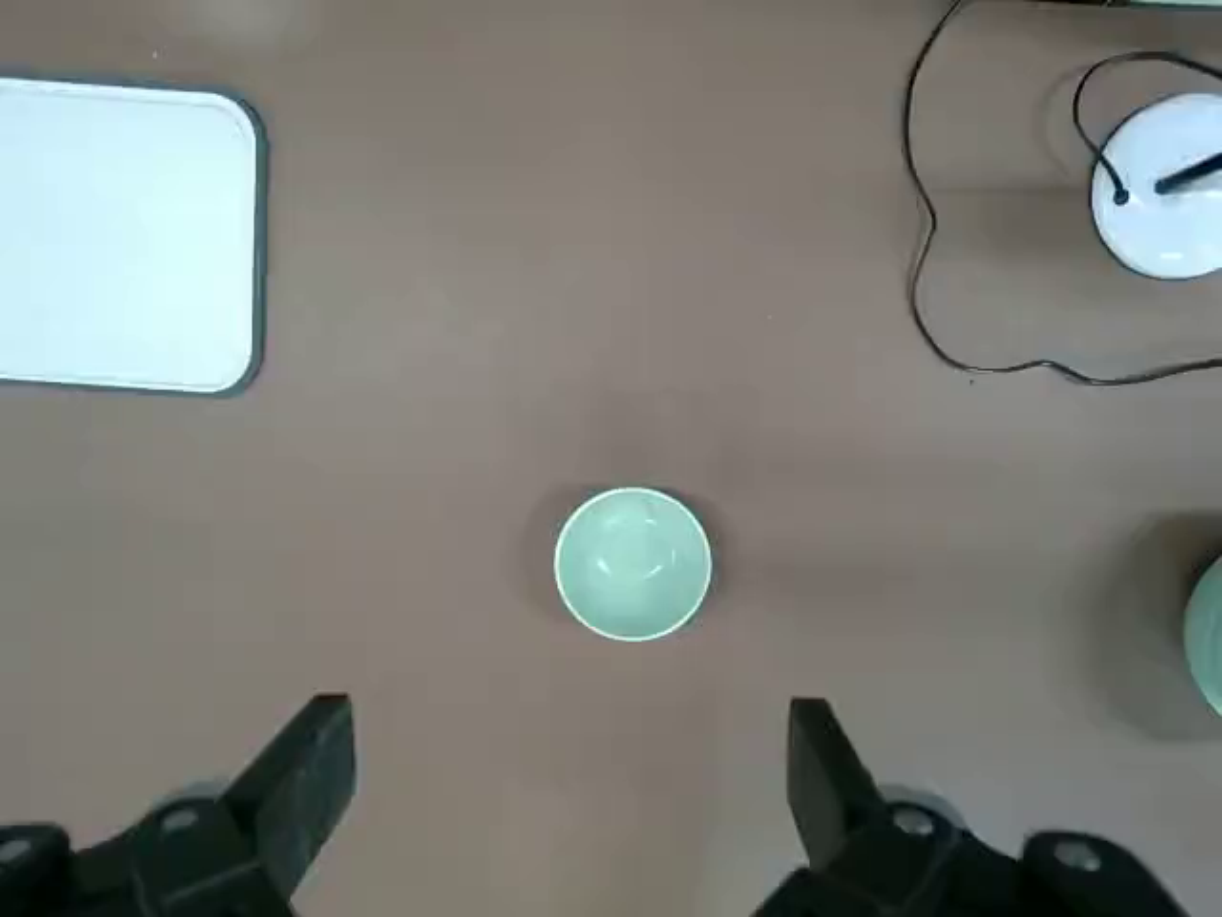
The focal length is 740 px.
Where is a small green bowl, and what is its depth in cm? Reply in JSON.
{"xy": [634, 560], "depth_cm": 61.7}
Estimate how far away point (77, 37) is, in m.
0.594
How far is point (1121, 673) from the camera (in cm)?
62.6
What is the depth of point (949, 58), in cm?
58.1
